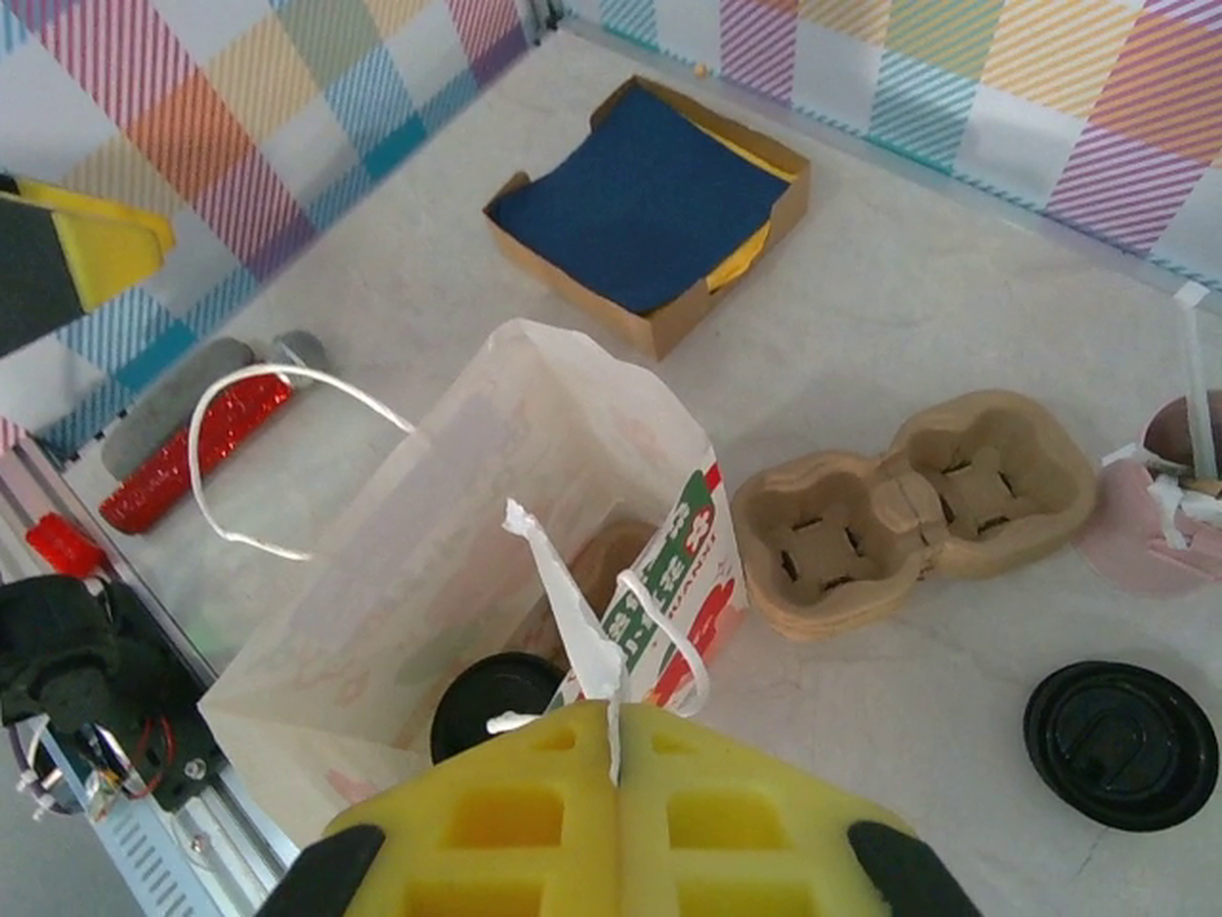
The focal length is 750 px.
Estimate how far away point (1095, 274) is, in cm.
59.7
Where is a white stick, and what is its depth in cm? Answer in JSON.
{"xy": [1190, 295], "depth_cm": 37.7}
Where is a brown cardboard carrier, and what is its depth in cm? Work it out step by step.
Pixel: (982, 486)
Edge pixels: (745, 573), (1077, 449)
Apparent span = √((1077 − 745)² + (573 − 449)²) = 354 px
True span ≈ 21.6 cm
Depth = focal length × true span / apparent span = 750 × 21.6 / 354 = 45.8 cm
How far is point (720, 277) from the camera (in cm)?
62.2
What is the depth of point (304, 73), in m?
0.731
